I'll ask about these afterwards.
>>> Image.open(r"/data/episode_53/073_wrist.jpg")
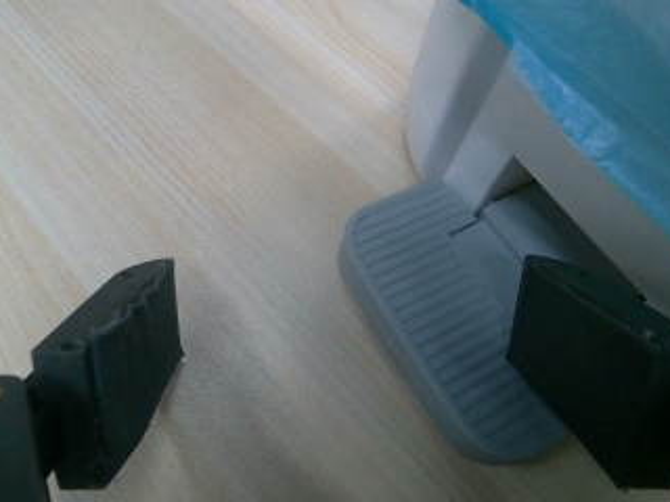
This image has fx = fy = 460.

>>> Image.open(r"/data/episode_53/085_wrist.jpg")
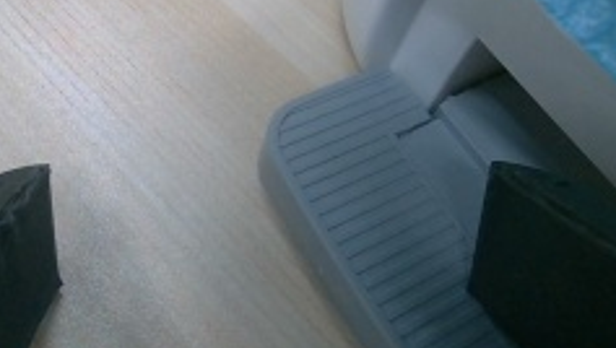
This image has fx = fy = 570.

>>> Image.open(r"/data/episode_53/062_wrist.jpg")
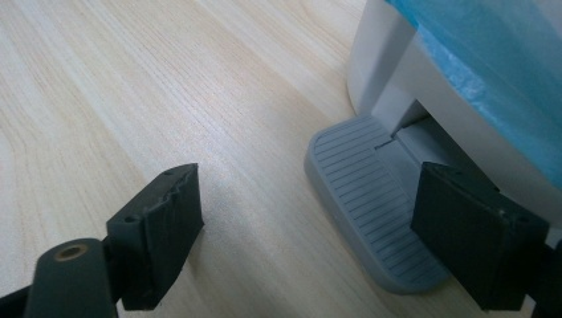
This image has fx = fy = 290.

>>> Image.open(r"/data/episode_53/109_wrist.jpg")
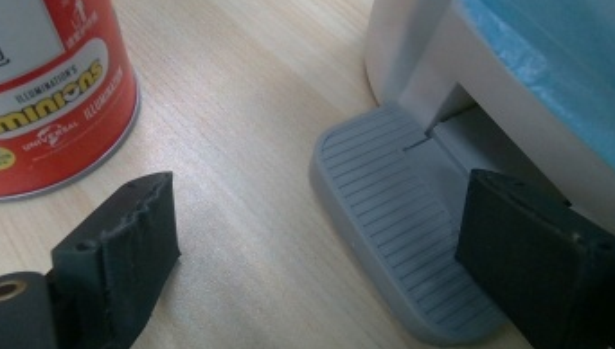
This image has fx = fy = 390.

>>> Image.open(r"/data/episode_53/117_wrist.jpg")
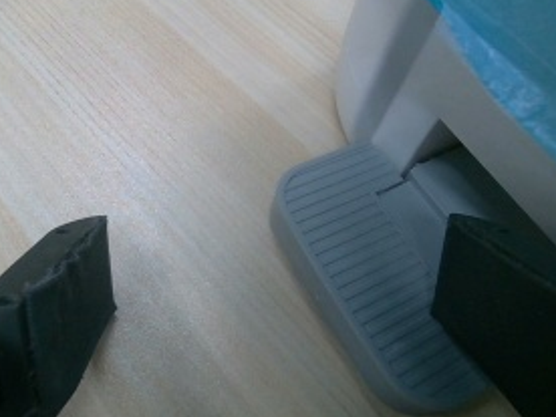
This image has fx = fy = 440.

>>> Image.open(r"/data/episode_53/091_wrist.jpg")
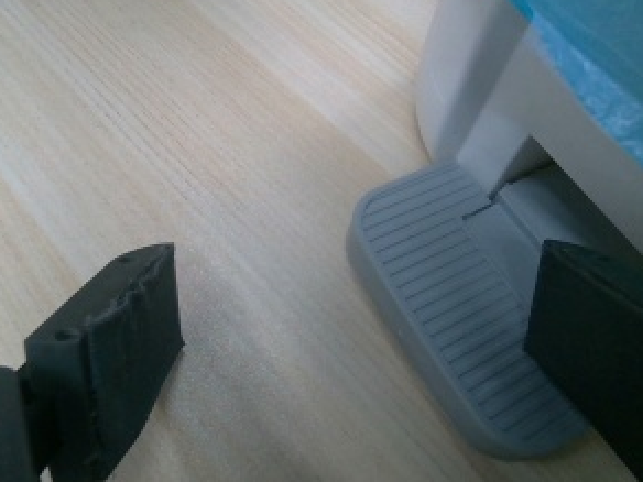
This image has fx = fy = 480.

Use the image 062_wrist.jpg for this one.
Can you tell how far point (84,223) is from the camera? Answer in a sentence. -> That's 10.1 centimeters.
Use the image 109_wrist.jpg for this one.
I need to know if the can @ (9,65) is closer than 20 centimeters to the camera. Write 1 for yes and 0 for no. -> 1
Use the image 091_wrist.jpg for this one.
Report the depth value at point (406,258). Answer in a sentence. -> Point (406,258) sits about 11.4 centimeters away.
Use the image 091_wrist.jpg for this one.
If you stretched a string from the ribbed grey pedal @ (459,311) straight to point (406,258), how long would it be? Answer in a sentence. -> I'd say 1.7 centimeters.
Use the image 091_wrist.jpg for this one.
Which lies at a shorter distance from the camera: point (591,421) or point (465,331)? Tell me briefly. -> Point (591,421), by the look of it.
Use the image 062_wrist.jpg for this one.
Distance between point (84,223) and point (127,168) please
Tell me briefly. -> About 2.4 centimeters apart.
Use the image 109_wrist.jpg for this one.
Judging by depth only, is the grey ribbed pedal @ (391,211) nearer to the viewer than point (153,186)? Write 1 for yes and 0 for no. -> 0
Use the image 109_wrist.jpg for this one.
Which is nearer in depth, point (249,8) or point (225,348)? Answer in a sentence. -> It looks like point (225,348) is nearer.
